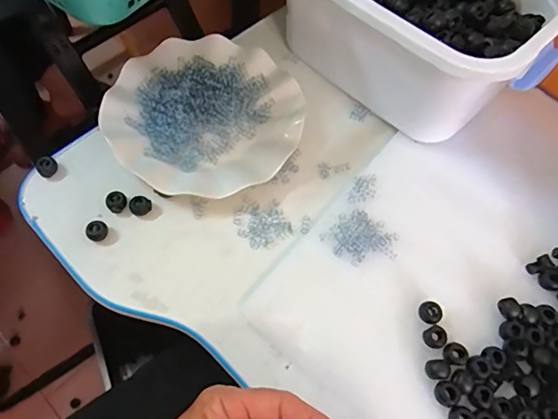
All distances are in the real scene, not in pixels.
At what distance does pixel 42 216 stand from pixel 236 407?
0.805 ft

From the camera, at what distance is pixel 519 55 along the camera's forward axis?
13.97 inches

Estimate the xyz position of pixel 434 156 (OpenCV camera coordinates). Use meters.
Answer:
(0.150, -0.051, 0.454)

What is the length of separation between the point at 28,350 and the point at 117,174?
768 mm

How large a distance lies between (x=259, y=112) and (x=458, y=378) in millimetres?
291

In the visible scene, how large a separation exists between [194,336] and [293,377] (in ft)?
0.278

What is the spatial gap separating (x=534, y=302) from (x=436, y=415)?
0.128 metres

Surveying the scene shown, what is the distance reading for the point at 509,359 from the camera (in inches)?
14.27

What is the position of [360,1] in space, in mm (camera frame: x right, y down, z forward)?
(68, -173, 389)

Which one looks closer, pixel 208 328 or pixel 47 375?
pixel 208 328

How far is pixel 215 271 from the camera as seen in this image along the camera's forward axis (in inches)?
15.43

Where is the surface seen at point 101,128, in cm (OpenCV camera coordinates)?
(-16.5, -7.5, 42.2)

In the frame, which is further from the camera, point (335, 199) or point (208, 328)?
point (335, 199)

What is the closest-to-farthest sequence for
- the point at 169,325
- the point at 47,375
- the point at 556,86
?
the point at 169,325, the point at 556,86, the point at 47,375

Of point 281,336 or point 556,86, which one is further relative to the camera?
point 556,86

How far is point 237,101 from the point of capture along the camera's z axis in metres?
0.461

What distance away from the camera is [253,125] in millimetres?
459

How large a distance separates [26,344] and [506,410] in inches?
37.99

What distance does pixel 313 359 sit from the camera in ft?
1.193

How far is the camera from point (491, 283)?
0.398 m

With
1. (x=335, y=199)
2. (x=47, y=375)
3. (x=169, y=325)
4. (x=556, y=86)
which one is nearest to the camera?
(x=169, y=325)

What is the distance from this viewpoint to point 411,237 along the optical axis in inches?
16.17

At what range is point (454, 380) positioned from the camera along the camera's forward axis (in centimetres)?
34.7
